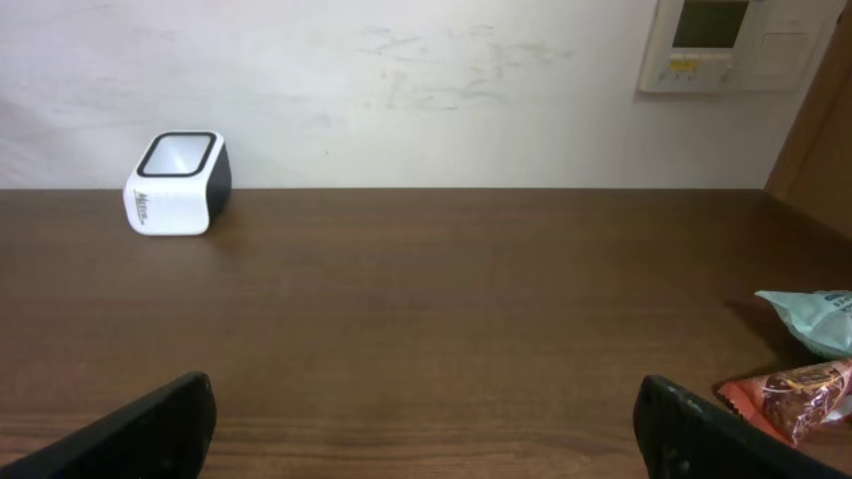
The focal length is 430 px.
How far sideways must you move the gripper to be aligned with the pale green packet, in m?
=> Right 0.30 m
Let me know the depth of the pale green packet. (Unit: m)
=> 0.33 m
